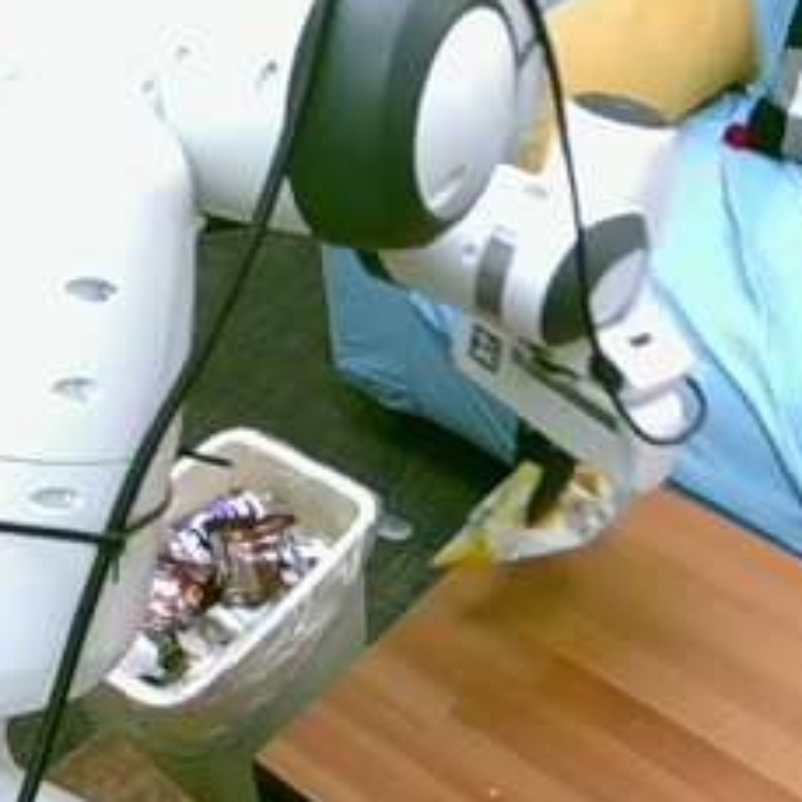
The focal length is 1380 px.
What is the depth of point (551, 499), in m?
1.065
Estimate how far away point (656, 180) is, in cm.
87.1
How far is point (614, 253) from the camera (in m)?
0.822
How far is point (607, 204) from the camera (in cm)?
83.3
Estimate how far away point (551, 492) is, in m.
1.055
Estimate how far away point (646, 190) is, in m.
0.866
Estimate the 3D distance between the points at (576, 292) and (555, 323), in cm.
2.4
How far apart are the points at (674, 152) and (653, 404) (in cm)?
16.7
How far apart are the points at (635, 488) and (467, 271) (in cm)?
21.8
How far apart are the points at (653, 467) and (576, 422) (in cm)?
6.9
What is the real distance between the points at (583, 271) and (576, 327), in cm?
3.8
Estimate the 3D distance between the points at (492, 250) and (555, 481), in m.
0.263
